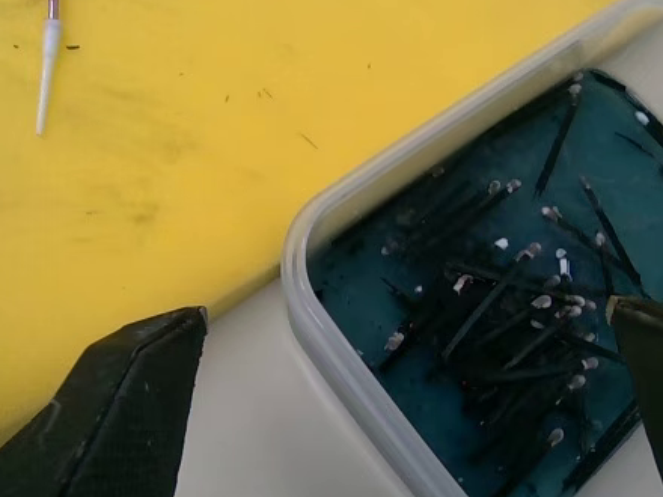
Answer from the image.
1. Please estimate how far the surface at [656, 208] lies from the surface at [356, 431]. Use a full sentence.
The Euclidean distance from the surface at [656, 208] to the surface at [356, 431] measures 14 cm.
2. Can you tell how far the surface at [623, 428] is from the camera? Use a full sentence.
As far as I can tell, the surface at [623, 428] is 19 cm from the camera.
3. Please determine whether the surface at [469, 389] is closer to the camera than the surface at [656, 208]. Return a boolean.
True
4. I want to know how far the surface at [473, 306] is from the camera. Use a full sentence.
The surface at [473, 306] lies at roughly 20 cm from the camera.
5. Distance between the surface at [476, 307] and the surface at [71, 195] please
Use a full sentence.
The 3D distance between the surface at [476, 307] and the surface at [71, 195] comes to 14 cm.
